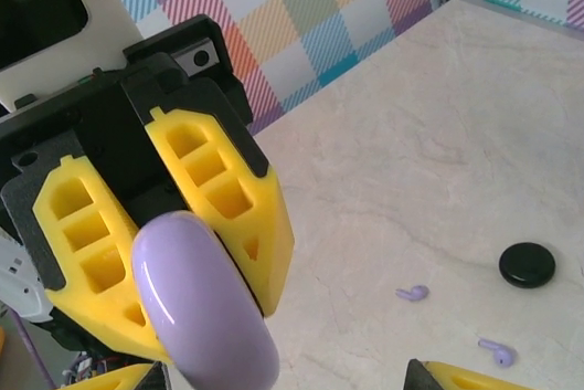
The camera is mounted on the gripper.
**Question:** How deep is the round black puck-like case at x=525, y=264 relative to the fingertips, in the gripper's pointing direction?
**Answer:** Around 294 millimeters to go.

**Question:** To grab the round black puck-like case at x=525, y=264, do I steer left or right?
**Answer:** right

